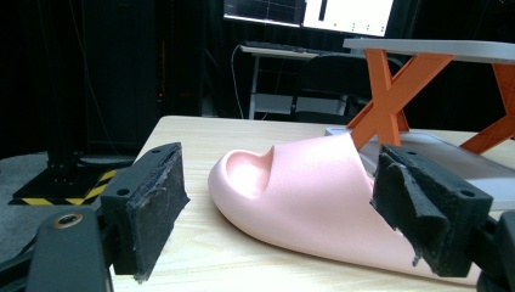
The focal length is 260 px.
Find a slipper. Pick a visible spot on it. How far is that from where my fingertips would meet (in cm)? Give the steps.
Where the fingertips would meet: pixel (279, 163), depth ≈ 11.4 cm
Slipper: pixel (292, 192), depth ≈ 20.9 cm
Forward = object depth − fingertip depth = 20.9 − 11.4 = 9.5 cm
Right of the fingertips ≈ 1.8 cm
Down from the fingertips ≈ 3.0 cm
Total distance = √(forward² + right² + down²) = √(9.5² + 1.8² + 3.0²) = 10.1 cm
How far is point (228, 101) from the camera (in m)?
2.253
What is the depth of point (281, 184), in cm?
21.6
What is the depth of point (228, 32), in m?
1.972
